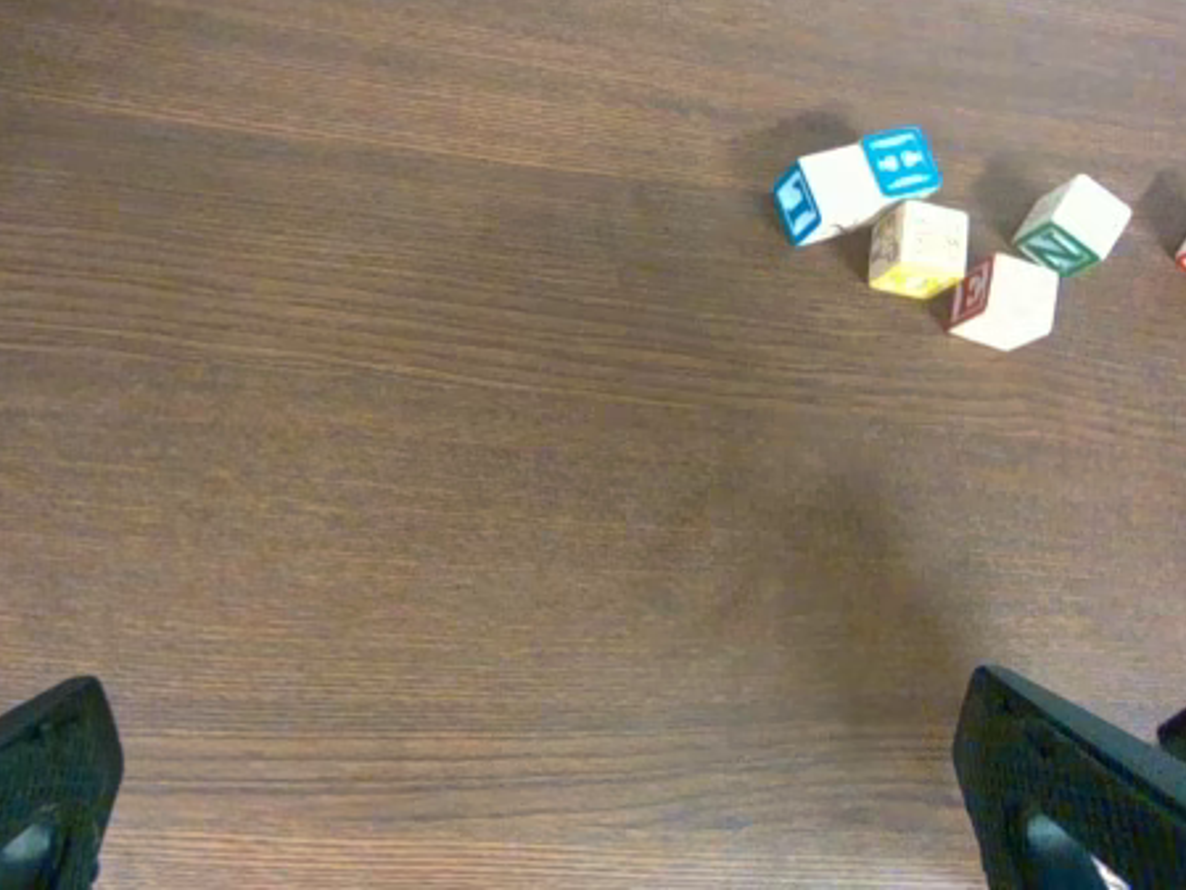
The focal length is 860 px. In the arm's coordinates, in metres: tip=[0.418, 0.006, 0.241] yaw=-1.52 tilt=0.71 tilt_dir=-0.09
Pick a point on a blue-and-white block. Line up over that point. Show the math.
Blue-and-white block: pixel (849, 180)
Going straight down, the gripper lands at: (461, 654)
Gap right in the image ≈ 0.159 m
Gap up in the image ≈ 0.201 m
Image right, in the arm's axes = (cos(yaw), sin(yaw)) = (cos(-1.52), sin(-1.52)) = (0.051, -0.999)
Image up, in the arm's axes = (-sin(yaw), cos(yaw)) = (0.999, 0.051)
Move = gap right × image right + gap up × image up = 0.159 × (0.051, -0.999) + 0.201 × (0.999, 0.051) = (0.209, -0.149) m
Target = tip + move = (0.418, 0.006) + (0.209, -0.149) = (0.627, -0.143) m
Length of the move = √(0.209² + (-0.149)²) = 0.257 m
Lined up to begin with (within 0.02 m)? 0.257 ≥ 0.02, so no
